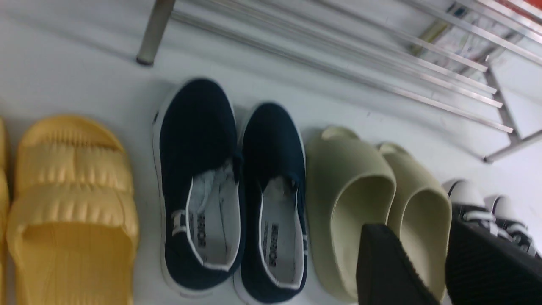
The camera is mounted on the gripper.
(1) What's the distance between pixel (356, 212) and pixel (446, 94) (cm)?
Solution: 43.1
(2) From where the camera is, is pixel (341, 47) the more distant one compared to pixel (94, 86)?
Solution: yes
(3) How much distance separates the camera from pixel (377, 207) (cm)?
Solution: 48.9
(4) Depth order question: does pixel (446, 94) come after pixel (356, 212) going away from the camera?
Solution: yes
(5) Camera-to-pixel (463, 239) range (cm)?
Solution: 10.7
